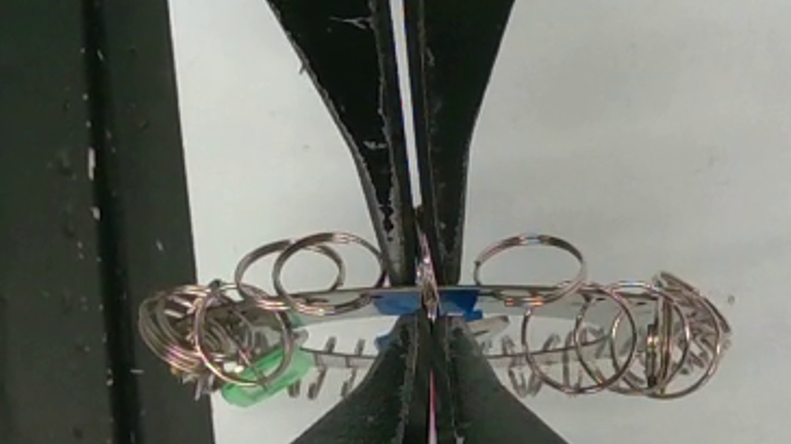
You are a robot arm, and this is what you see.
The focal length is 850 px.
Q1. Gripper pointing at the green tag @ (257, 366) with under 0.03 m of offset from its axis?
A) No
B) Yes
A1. A

